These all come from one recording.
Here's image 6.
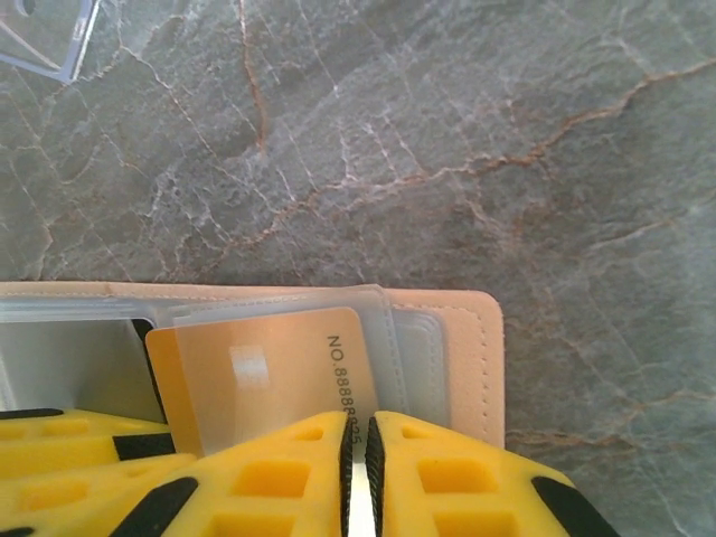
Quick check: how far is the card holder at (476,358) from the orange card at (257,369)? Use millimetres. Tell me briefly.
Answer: Straight line: 48 mm.
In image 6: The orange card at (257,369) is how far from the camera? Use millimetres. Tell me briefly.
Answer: Roughly 98 mm.
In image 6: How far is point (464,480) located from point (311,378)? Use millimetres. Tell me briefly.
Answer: Roughly 38 mm in a straight line.
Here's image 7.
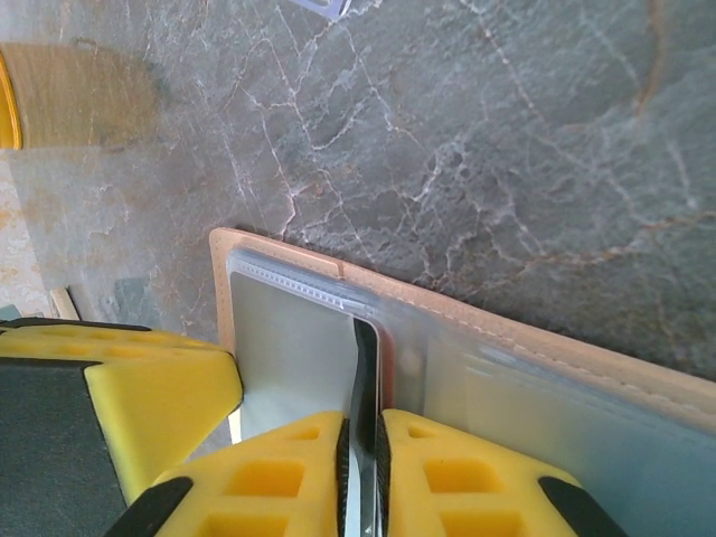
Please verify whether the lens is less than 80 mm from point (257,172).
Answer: no
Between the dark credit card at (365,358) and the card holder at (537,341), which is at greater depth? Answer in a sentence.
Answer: The dark credit card is deeper.
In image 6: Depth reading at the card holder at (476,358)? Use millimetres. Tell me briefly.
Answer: Approximately 84 mm.
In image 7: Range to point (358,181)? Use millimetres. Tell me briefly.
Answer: About 91 mm.
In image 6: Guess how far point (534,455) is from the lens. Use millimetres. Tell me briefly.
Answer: Depth: 86 mm.
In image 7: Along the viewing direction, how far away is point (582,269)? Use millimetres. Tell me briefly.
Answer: Around 62 mm.
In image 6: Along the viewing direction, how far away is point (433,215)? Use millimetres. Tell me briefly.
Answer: Roughly 83 mm.
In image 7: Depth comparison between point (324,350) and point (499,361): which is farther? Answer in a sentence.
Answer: Point (324,350) is more distant.
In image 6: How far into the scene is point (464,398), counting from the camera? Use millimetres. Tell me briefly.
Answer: Looks like 86 mm.
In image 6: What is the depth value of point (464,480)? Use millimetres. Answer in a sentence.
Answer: I'd say 71 mm.
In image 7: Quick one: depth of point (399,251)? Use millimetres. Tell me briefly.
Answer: Maybe 87 mm.
